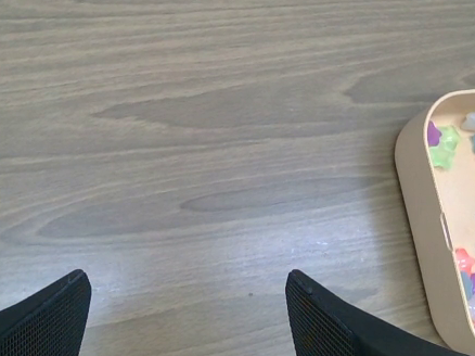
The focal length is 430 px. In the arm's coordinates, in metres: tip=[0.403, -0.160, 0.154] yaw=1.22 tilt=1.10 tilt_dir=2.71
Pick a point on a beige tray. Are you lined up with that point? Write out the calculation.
Beige tray: at (431, 185)
Spot straight below the gripper: (162, 299)
Offset right in the picture ≈ 0.176 m
Offset up in the picture ≈ 0.074 m
Picture right, in the arm's axes = (cos(yaw), sin(yaw)) = (cos(1.22), sin(1.22)) = (0.344, 0.939)
Picture up, in the arm's axes = (-sin(yaw), cos(yaw)) = (-0.939, 0.344)
Move = offset right × picture right + offset up × picture up = 0.176 × (0.344, 0.939) + 0.074 × (-0.939, 0.344) = (-0.009, 0.191) m
Target = tip + move = (0.403, -0.160) + (-0.009, 0.191) = (0.394, 0.031) m
Length of the move = √((-0.009)² + 0.191²) = 0.191 m
Lined up (within 0.02 m)? 0.191 ≥ 0.02, so no
